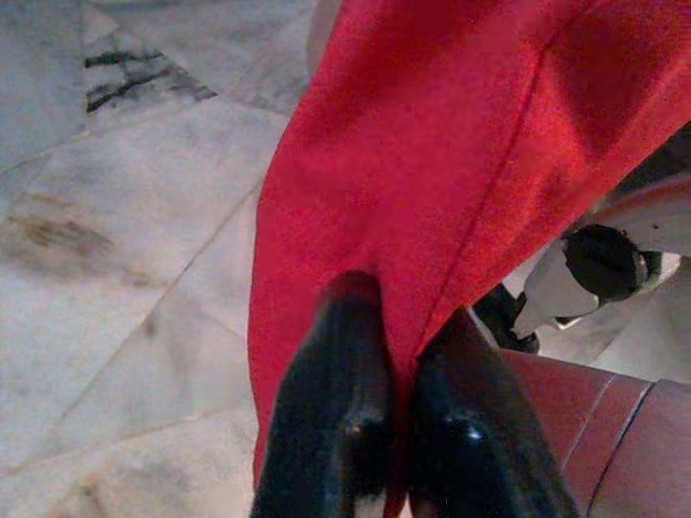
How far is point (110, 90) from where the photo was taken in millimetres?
681

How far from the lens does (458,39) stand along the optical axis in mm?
72

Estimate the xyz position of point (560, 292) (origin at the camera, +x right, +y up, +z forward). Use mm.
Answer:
(251, -38, 510)

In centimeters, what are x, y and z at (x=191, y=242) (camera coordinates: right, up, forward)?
(-23.8, 2.8, 67.0)

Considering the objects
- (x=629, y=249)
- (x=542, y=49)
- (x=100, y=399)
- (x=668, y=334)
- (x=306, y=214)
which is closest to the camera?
(x=542, y=49)

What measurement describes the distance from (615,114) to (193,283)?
66.1 centimetres

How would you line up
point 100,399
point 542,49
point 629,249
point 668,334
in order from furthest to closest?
point 668,334, point 100,399, point 629,249, point 542,49

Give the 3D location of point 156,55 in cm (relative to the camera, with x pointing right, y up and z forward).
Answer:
(-31.0, 33.3, 70.5)

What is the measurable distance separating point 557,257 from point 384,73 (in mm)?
459

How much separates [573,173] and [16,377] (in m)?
0.739

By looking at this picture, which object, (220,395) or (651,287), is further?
(220,395)

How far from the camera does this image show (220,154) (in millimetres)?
699

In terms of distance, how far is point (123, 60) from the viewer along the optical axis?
0.693 metres

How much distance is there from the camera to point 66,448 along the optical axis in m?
0.597

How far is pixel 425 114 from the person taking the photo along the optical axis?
7.6 cm

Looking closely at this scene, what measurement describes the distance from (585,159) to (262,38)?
0.799m

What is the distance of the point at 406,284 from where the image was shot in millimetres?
64

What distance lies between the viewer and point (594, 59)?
2.27 inches

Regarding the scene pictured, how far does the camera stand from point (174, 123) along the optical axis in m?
0.692

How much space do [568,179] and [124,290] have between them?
0.682 meters

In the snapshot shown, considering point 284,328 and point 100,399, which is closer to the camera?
point 284,328

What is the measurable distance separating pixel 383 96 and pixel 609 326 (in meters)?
0.920

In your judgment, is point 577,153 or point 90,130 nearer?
point 577,153
